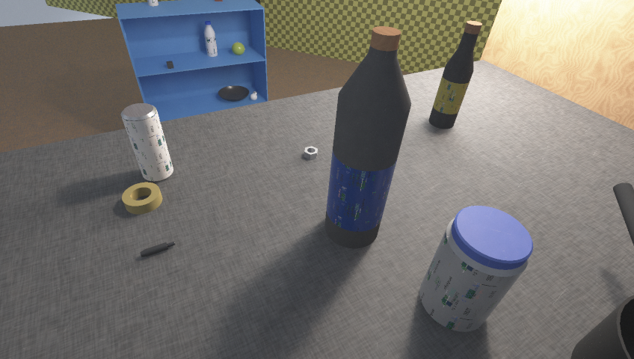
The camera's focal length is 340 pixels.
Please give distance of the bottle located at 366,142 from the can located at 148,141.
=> 37.2 cm
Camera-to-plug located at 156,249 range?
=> 49.7 cm
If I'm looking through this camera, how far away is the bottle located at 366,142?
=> 40.2 cm
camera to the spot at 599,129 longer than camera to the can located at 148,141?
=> yes
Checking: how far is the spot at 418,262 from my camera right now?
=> 51.8 cm
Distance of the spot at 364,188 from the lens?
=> 44.8 cm
